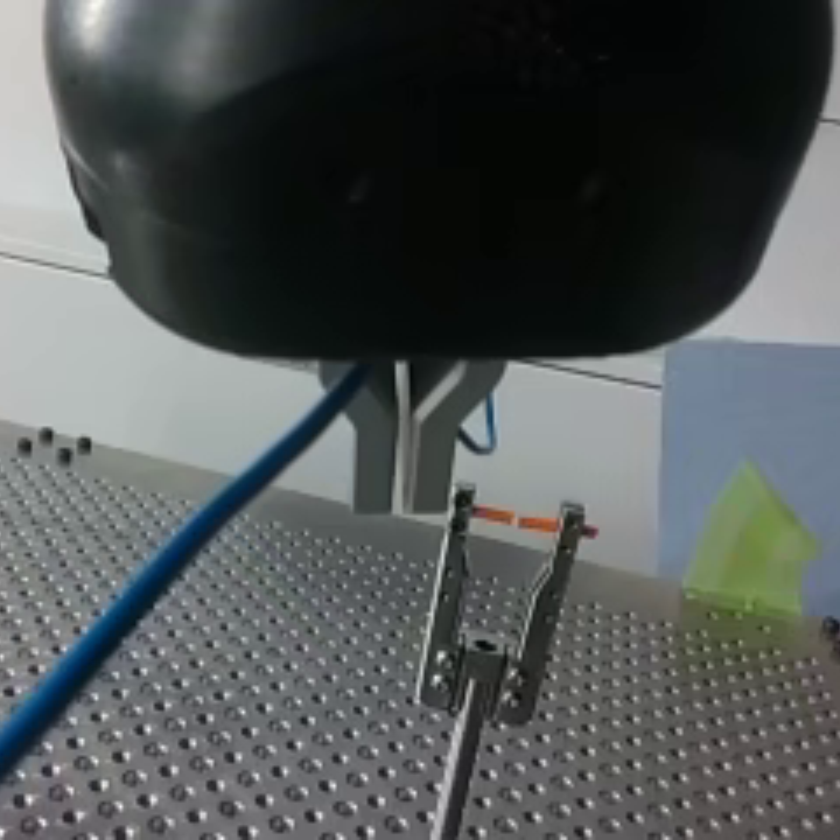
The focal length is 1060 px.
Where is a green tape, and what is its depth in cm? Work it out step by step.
Pixel: (761, 547)
Opposite edges: (708, 524), (807, 559)
Apparent size = sqrt((807 - 708)^2 + (559 - 524)^2) = 105 px
Actual size ≈ 6.3 cm
Depth = focal length * actual size / apparent size = 1060 * 6.3 / 105 = 63.6 cm
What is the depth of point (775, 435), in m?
0.945
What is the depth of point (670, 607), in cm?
63.9
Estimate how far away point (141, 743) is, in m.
0.430
